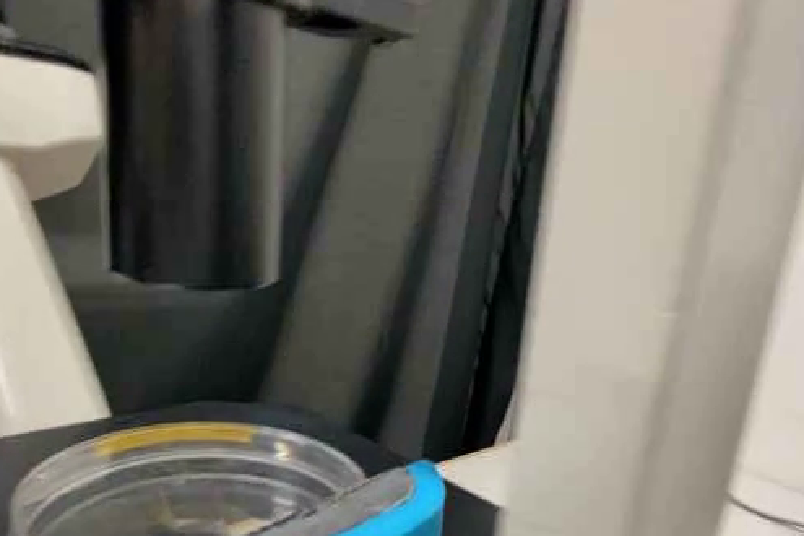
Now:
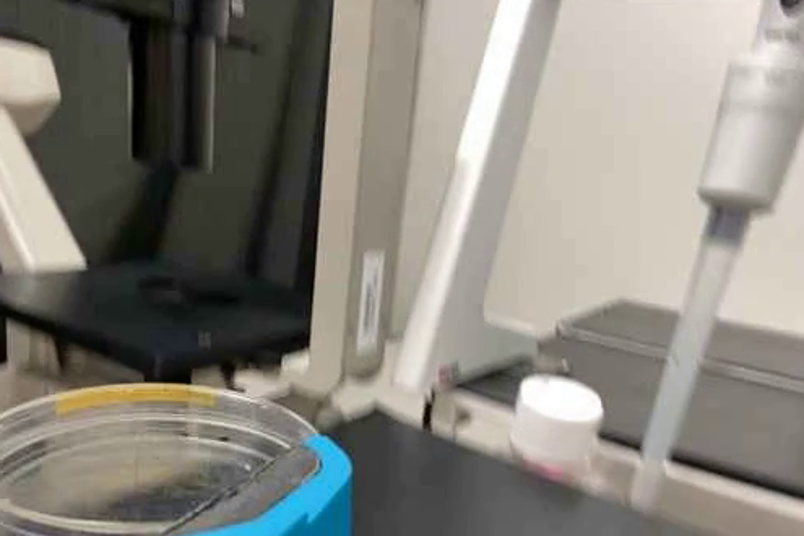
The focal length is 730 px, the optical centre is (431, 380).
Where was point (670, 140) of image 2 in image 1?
out of view
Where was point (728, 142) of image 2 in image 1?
out of view
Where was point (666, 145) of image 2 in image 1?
out of view
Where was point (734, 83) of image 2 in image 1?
out of view
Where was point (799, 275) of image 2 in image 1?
out of view
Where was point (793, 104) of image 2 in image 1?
out of view
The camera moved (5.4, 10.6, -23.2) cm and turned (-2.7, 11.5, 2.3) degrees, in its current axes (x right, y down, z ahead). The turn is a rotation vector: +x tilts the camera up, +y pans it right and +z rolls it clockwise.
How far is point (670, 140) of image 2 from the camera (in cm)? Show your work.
Same point in image 1: out of view, so can't triangulate
Estimated depth ≈ 90.8 cm
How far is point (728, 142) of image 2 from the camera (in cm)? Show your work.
Same point in image 1: out of view, so can't triangulate
Estimated depth ≈ 31.0 cm
